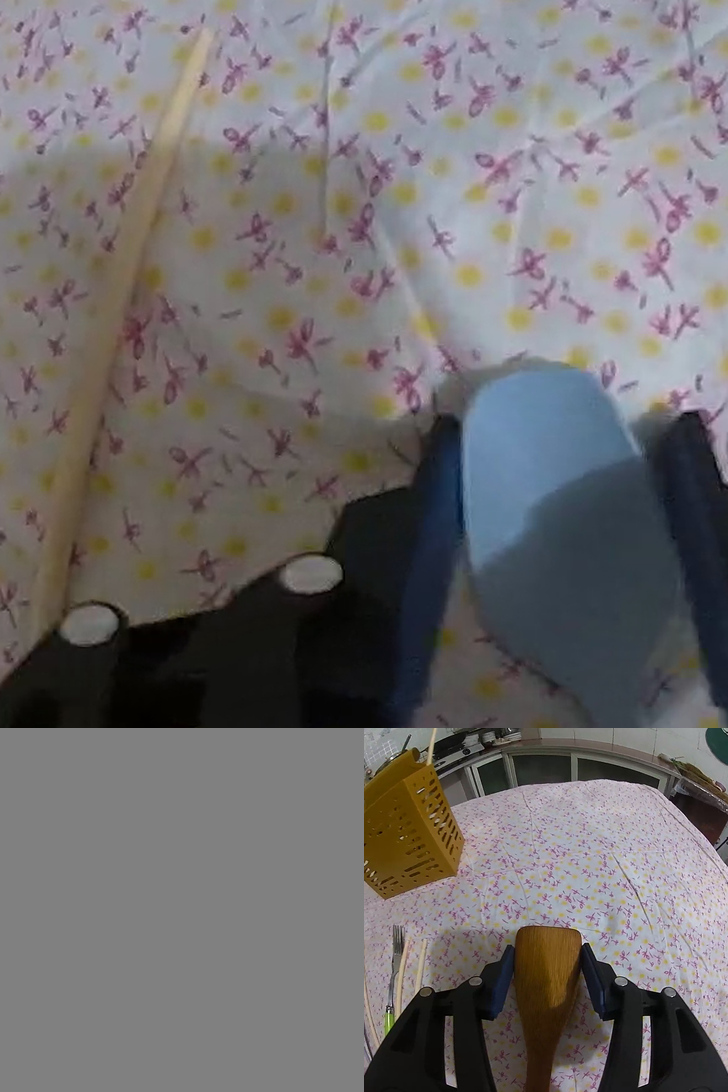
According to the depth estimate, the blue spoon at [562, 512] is 0.115 m from the camera.
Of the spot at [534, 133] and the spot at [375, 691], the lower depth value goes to the spot at [375, 691].
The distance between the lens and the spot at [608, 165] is 0.130 m.
